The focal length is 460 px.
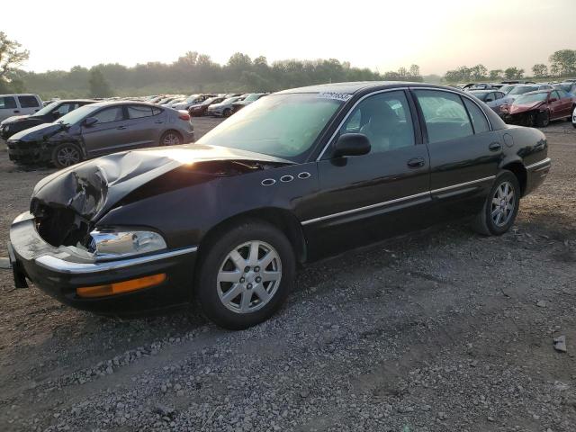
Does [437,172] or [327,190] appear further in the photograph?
[437,172]

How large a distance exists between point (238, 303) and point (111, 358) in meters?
0.86

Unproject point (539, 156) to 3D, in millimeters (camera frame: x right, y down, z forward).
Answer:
(2807, -668, 5160)

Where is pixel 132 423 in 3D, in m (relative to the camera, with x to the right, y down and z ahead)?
(-0.79, 1.05, 2.34)

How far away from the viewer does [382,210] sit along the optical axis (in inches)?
147

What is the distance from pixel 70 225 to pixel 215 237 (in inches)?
40.2

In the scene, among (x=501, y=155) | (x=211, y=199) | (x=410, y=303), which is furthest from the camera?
(x=501, y=155)

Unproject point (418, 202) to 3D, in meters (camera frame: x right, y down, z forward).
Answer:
(1.13, -0.11, 3.98)

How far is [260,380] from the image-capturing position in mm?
2646

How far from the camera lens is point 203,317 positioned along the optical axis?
11.0 feet

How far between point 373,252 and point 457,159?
1173 mm

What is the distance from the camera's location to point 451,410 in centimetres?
236

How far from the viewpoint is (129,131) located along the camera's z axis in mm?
10805

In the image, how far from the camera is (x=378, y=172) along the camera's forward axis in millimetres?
3648

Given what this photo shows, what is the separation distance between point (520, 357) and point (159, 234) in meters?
2.28

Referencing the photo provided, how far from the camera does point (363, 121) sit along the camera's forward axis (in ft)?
12.2

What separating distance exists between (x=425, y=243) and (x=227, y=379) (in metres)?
2.82

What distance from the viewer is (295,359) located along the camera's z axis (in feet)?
9.29

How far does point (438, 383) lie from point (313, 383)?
69cm

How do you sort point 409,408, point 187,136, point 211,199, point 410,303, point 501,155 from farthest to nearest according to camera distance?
point 187,136, point 501,155, point 410,303, point 211,199, point 409,408

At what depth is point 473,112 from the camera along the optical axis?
4.57m
